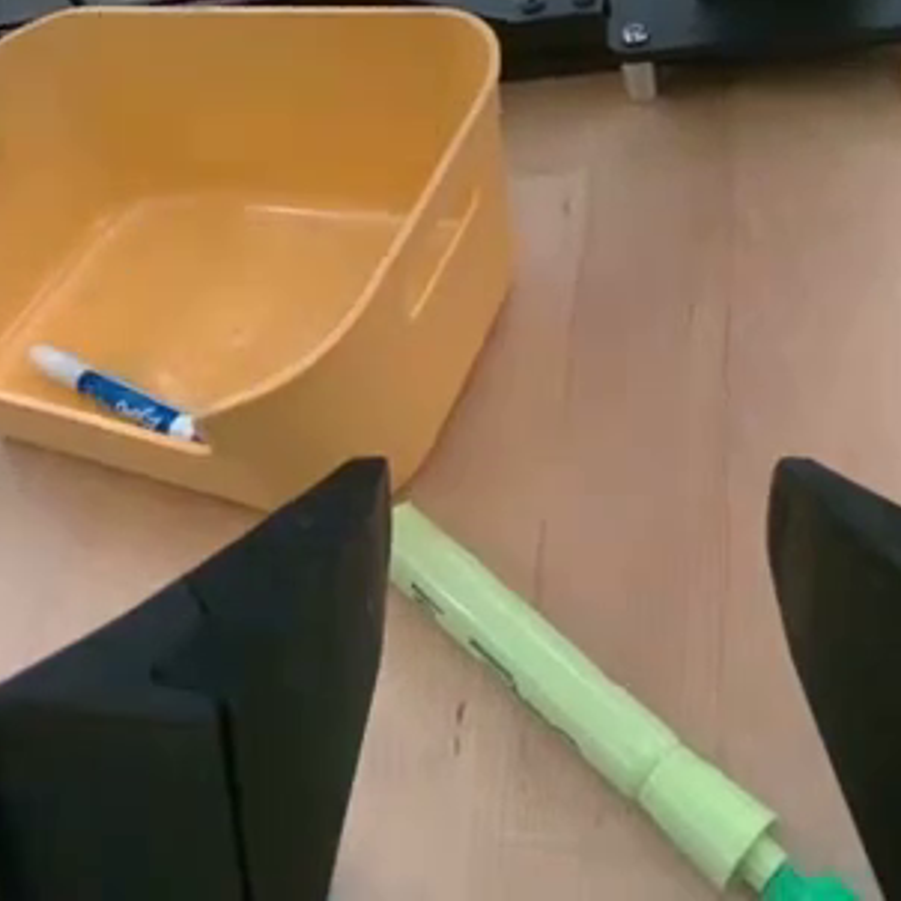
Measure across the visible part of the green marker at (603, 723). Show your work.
True span: about 1.6 cm
Endpoints: (580, 748), (631, 694)
Span in the image = sqrt((631 - 580)^2 + (748 - 694)^2) = 74 px
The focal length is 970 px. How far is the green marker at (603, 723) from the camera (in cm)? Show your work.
Distance = focal length * true span / span in the image = 970 * 1.6 / 74 = 21.0 cm
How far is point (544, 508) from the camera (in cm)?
26.2
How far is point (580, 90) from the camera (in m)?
0.375
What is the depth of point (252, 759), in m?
0.066
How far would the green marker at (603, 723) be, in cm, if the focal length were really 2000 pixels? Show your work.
Distance = focal length * true span / span in the image = 2000 * 1.6 / 74 = 43.2 cm
